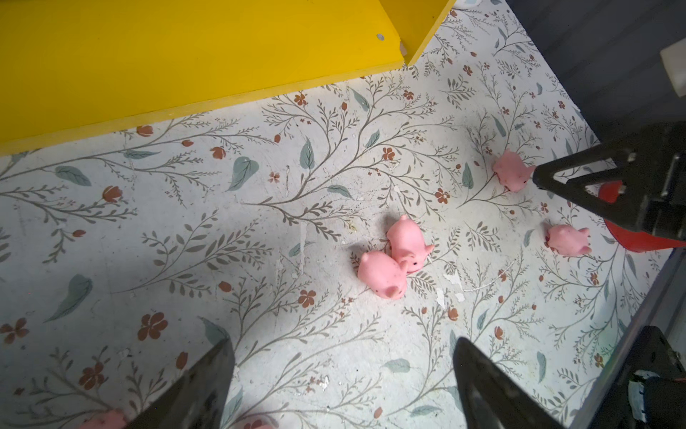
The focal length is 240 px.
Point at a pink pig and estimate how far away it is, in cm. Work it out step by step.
Pixel: (408, 247)
Opposite edges: (391, 227), (424, 261)
Span in pixels = sqrt((424 - 391)^2 + (261 - 227)^2) = 47 px
True span ≈ 4.0 cm
Distance from the camera = focal length * true span / span in pixels = 240 * 4.0 / 47 = 20.4 cm
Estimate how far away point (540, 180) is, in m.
0.21
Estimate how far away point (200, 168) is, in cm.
19.9
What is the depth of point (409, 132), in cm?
28.3
